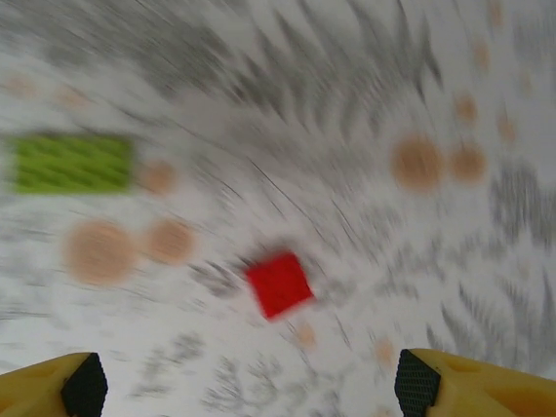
Operator: If the wrist camera were rolled a full turn about its viewing axis before the shot, which side of the green oblong brick @ <71, 164> would the red brick @ <278, 284> appear on, left or right?
Robot: Right
Operator: After turning the printed photo 360 degrees, which side of the green oblong brick @ <71, 164> is the red brick @ <278, 284> on, right or left?
Robot: Right
